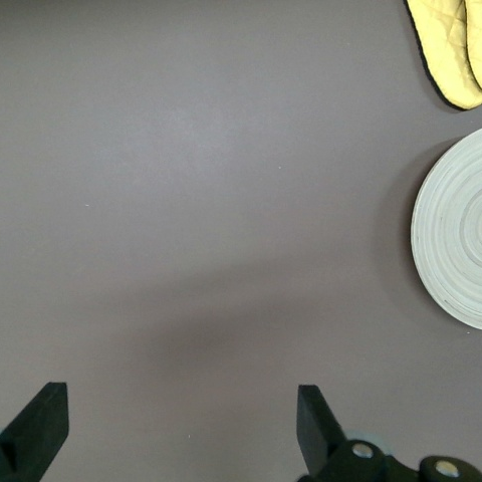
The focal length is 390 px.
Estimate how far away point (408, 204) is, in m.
0.56
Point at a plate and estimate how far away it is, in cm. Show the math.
Position in the image: (470, 210)
Edges: (469, 136), (469, 324)
Span in the image = 324 - 136 = 188 px
Real span ≈ 27.1 cm
Depth = focal length * real span / span in the image = 390 * 27.1 / 188 = 56.2 cm
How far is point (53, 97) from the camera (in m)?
0.54
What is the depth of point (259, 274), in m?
0.57
